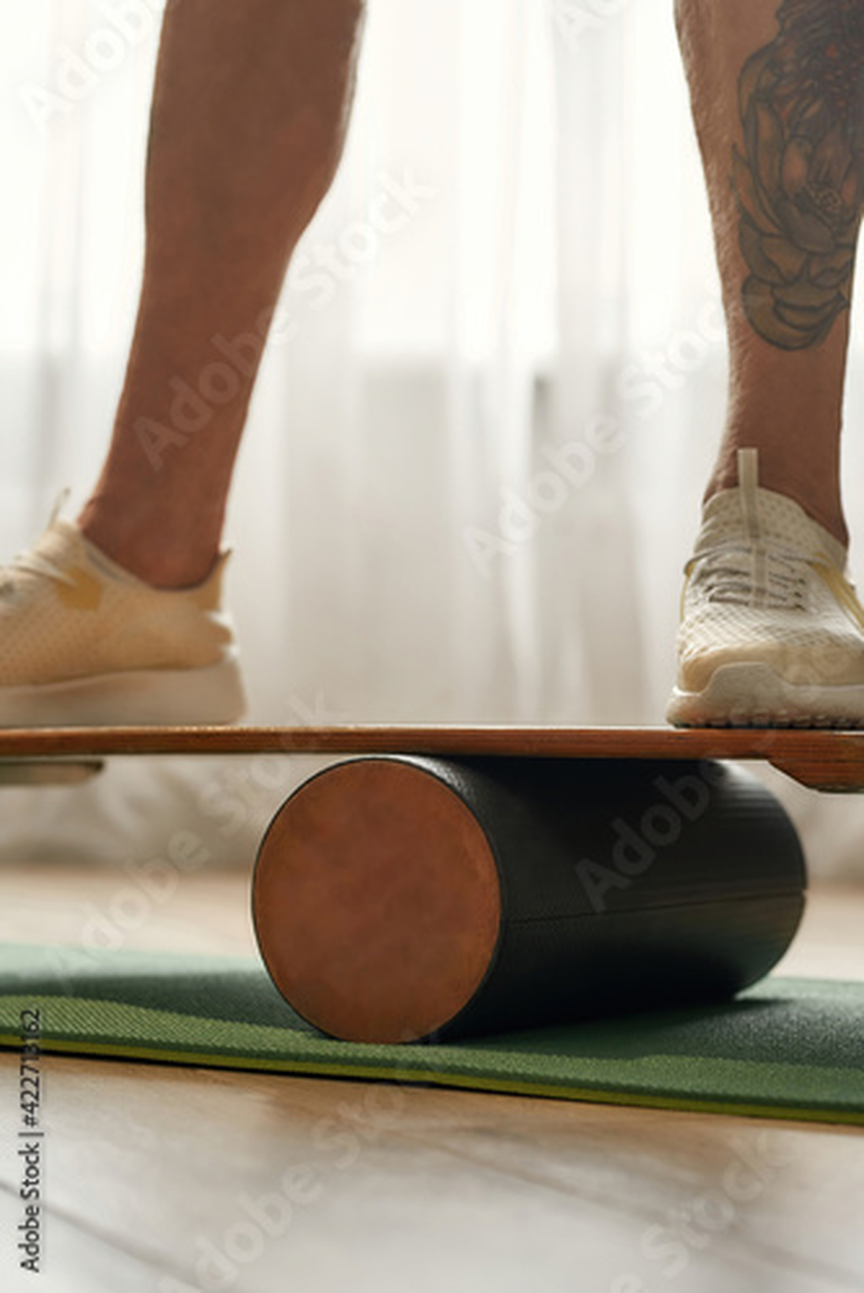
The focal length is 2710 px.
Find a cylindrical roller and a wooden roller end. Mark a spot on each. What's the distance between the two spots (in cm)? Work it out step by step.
Cylindrical roller: pixel (518, 893), depth: about 145.0 cm
Wooden roller end: pixel (376, 901), depth: about 147.7 cm
Offset in the image plane: about 7.7 cm
Depth offset = 147.7 - 145.0 = 2.7 cm
Total distance = sqrt(offset in the image plane^2 + depth offset^2) = sqrt(7.7^2 + 2.7^2) = 8.2 cm
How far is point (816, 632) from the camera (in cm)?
148.4
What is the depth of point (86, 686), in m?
1.724
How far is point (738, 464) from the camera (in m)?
1.556
